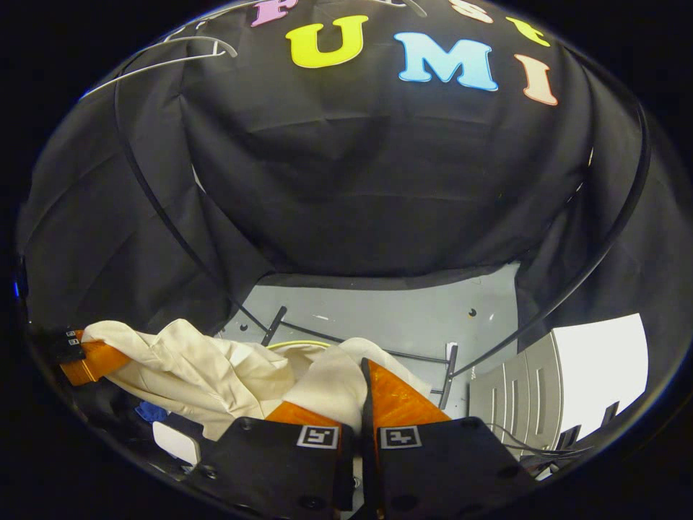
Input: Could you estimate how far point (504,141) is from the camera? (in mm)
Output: 607 millimetres
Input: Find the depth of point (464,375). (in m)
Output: 0.89 metres
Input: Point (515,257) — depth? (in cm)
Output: 114 centimetres
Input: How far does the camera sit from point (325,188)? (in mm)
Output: 882 millimetres
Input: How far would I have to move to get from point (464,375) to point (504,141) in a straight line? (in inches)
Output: 47 inches
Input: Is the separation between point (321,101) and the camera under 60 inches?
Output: Yes
